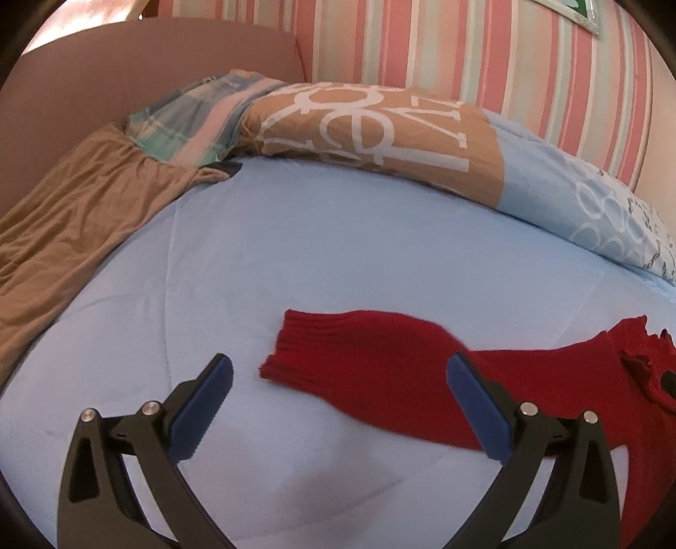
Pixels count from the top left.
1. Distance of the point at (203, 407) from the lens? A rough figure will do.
Approximately 8 centimetres
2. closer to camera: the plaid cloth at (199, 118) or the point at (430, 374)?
The point at (430, 374)
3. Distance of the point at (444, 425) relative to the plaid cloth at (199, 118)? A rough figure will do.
Approximately 79 centimetres
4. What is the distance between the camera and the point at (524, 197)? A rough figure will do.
Approximately 38 centimetres
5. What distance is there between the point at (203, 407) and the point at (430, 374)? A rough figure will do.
Approximately 15 centimetres
